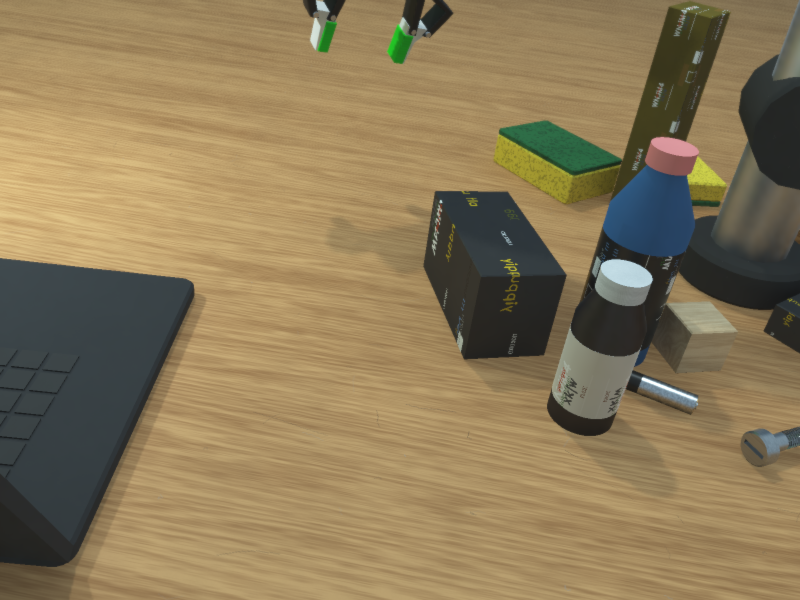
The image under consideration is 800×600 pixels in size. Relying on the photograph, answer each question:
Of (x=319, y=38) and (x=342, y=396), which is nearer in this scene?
(x=342, y=396)

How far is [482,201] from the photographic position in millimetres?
584

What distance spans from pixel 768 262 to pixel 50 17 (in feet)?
3.253

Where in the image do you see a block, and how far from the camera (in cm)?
(694, 337), 53.0 cm

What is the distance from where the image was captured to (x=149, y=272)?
57.8cm

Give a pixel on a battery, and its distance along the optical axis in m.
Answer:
(662,392), 0.511 m

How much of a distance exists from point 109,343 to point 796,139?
50.9 cm

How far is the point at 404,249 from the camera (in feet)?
2.136

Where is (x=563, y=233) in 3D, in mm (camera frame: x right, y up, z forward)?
(154, 63, 709)

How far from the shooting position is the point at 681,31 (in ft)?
2.158

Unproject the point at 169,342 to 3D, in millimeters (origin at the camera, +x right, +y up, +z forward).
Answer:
(-153, -28, 500)

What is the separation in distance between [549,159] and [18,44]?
697 mm

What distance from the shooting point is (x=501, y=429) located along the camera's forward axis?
47.9 centimetres

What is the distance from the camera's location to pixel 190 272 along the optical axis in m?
0.585

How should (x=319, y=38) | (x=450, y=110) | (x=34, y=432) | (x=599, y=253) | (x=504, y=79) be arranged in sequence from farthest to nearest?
(x=504, y=79) > (x=450, y=110) > (x=319, y=38) > (x=599, y=253) > (x=34, y=432)

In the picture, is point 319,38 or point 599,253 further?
point 319,38

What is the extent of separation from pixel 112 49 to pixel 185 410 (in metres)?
0.707

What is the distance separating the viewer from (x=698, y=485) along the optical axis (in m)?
0.458

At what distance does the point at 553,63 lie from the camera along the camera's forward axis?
1174 millimetres
